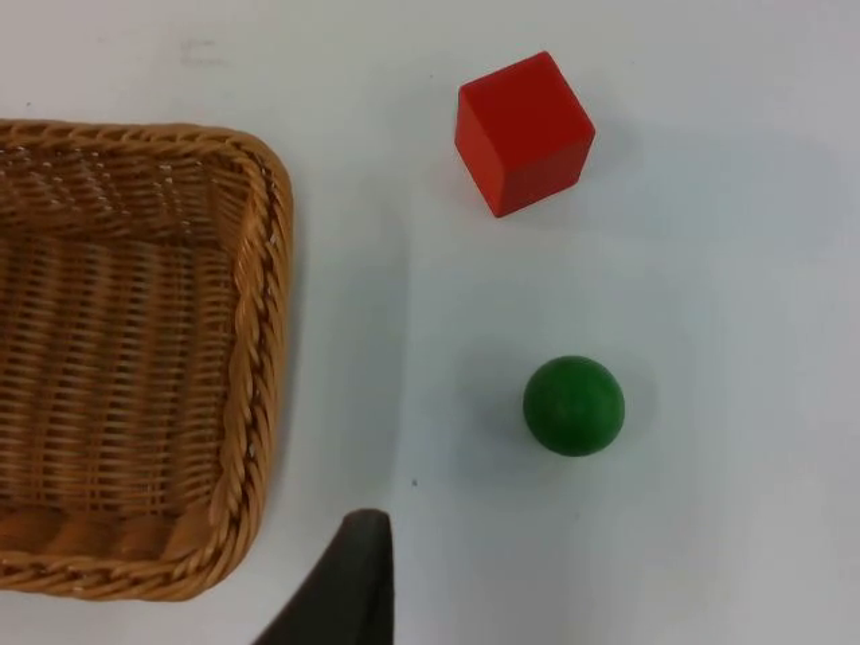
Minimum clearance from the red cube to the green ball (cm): 9 cm
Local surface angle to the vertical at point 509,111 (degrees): 90 degrees
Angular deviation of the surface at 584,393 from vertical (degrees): 85 degrees
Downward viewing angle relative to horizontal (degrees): 68 degrees
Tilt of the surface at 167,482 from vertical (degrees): 89 degrees
